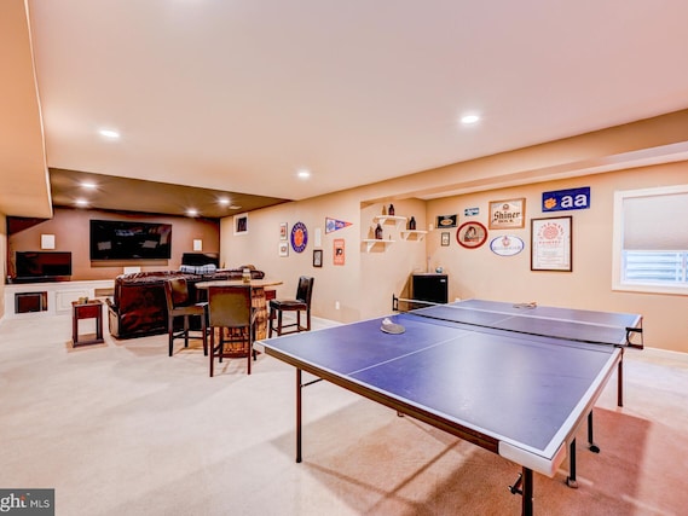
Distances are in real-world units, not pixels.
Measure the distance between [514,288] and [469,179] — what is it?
232 centimetres

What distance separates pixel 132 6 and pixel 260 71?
734mm

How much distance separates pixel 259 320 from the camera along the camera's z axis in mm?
4872

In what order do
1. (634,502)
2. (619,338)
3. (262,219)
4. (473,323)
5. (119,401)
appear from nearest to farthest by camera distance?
(634,502) < (619,338) < (473,323) < (119,401) < (262,219)

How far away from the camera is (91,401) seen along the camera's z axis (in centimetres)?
308

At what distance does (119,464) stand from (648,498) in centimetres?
306

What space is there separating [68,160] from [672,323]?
7.60 m

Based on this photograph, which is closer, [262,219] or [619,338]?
[619,338]

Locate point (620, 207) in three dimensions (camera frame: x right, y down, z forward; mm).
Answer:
(3672, -675, 4367)

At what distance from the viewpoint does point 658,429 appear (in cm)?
245

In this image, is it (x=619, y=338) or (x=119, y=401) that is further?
(x=119, y=401)

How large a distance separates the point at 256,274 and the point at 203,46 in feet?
18.3

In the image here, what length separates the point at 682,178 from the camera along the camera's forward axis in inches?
155

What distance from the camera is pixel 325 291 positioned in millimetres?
6321

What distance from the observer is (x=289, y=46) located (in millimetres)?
1941

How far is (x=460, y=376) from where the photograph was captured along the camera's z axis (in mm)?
1503

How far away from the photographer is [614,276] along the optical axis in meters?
4.42

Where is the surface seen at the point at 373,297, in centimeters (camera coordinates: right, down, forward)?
(50, 68, 578)

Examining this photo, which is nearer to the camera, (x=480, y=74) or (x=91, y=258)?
(x=480, y=74)

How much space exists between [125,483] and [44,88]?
103 inches

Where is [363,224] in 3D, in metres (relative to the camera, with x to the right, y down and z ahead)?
(0.33, -0.56, 5.63)

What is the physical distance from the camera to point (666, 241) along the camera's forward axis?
4.10 m

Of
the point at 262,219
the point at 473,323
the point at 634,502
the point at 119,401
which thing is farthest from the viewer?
the point at 262,219
